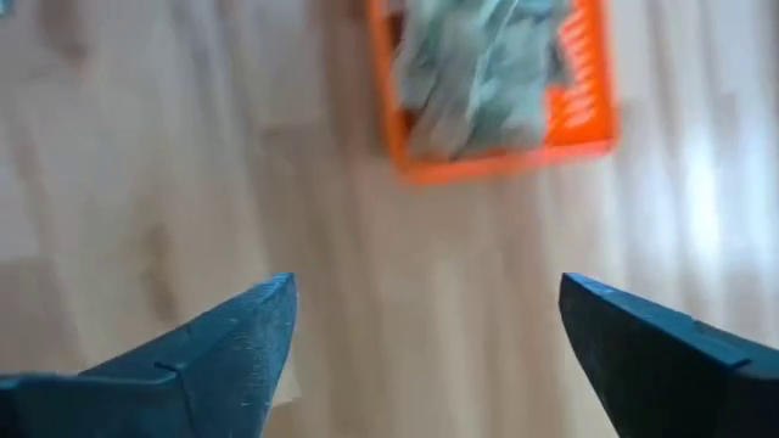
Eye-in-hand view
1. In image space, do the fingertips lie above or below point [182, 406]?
The fingertips appear above point [182, 406] in the photo.
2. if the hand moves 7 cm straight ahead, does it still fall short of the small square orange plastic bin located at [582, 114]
Yes.
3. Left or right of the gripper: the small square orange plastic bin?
Pretty sure it's right.
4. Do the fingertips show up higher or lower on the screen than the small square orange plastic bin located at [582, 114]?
The fingertips are lower in the image.
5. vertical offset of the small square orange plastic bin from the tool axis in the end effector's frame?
Just 4 cm up.
